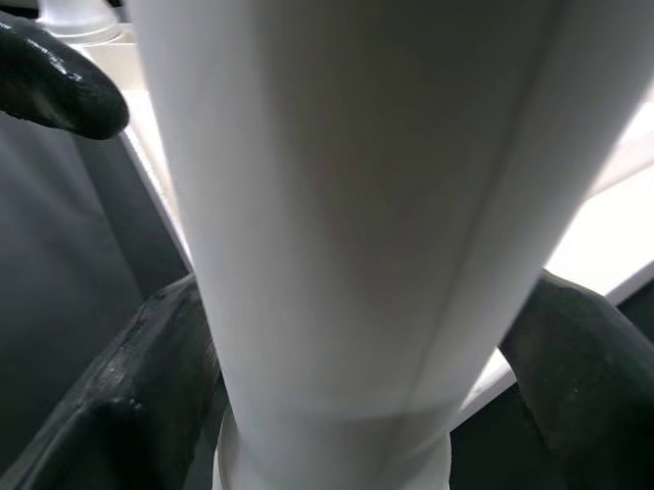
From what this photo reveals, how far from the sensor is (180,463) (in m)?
0.063

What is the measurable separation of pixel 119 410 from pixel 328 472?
3.3 cm

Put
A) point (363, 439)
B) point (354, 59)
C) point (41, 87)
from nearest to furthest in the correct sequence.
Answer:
point (354, 59) < point (363, 439) < point (41, 87)

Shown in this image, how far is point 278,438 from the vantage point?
0.209ft

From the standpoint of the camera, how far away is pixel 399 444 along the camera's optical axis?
0.208 feet

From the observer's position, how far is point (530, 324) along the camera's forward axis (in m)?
0.074

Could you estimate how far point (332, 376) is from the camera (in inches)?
2.16

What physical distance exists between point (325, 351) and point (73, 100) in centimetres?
9.6

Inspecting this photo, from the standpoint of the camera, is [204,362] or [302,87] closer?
[302,87]

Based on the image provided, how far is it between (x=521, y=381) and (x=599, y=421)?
0.69 inches

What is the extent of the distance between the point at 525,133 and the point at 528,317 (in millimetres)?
44

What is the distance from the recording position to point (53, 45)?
0.339 feet

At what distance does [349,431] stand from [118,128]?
0.099m

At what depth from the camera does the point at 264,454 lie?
0.226ft

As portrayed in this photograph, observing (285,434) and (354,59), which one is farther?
(285,434)

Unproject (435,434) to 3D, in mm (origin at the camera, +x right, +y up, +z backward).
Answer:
(18, -32, -68)

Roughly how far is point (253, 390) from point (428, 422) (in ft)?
0.089

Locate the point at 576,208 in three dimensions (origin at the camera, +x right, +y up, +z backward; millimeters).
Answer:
(33, 4, -54)

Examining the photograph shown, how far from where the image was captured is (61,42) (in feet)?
0.345

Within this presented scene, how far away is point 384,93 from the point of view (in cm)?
4.0

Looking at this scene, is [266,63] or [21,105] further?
[21,105]

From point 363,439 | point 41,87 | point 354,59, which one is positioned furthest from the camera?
point 41,87

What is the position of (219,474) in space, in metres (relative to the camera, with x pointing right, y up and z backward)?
(-0.021, -0.046, -0.080)
